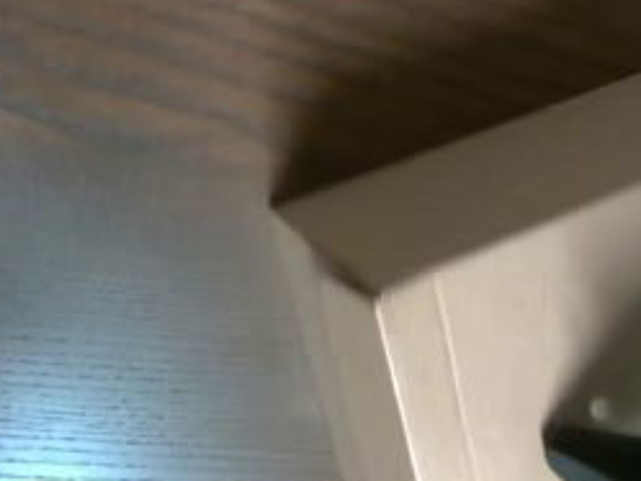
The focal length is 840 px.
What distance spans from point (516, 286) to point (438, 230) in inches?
1.17

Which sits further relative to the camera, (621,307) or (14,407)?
(14,407)

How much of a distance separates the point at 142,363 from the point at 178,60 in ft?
0.39

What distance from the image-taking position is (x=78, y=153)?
0.972ft

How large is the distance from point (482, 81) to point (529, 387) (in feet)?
0.46

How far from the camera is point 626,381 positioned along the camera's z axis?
27.9 centimetres

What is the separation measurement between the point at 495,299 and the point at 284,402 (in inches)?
5.43

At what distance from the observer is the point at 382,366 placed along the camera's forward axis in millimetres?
251

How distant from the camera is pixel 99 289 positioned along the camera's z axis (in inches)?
12.36

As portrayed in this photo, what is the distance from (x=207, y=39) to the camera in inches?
11.91

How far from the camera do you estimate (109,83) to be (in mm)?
293

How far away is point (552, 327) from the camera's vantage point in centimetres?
26.3

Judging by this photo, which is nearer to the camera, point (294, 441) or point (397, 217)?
point (397, 217)

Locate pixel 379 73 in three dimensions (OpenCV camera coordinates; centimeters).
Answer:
(2.2, -6.6, 33.3)

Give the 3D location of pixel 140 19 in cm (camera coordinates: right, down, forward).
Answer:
(-6.4, -7.8, 29.1)

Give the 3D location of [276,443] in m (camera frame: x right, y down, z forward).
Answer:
(-0.020, 0.089, 0.365)

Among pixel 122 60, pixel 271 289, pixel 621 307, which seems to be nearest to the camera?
pixel 621 307

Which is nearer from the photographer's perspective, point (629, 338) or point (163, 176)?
point (629, 338)

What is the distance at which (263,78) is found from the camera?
31.5 cm

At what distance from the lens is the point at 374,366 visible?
261mm

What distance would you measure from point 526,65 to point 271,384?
172mm

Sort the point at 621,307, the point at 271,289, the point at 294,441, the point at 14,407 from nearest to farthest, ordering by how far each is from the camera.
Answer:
the point at 621,307 → the point at 14,407 → the point at 271,289 → the point at 294,441

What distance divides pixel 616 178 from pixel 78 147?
182 millimetres
